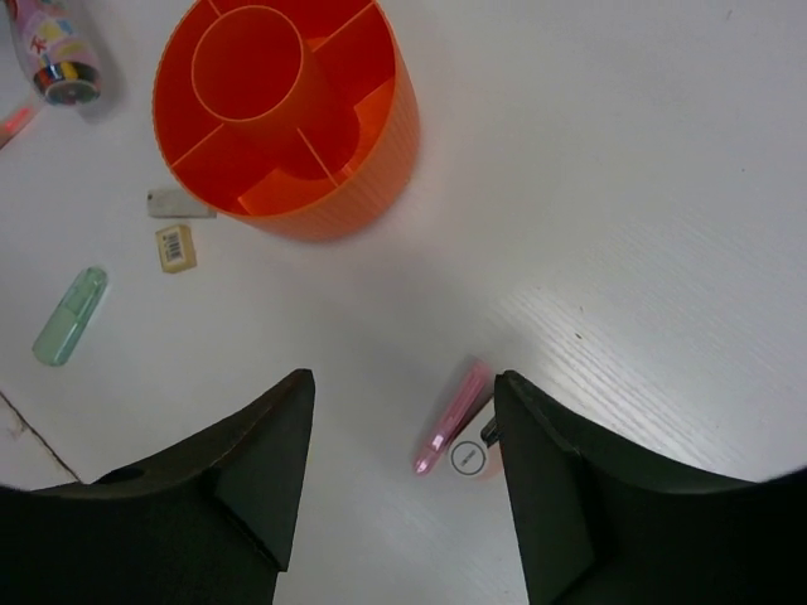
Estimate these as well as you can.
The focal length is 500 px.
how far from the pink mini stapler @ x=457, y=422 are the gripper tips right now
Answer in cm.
17.3cm

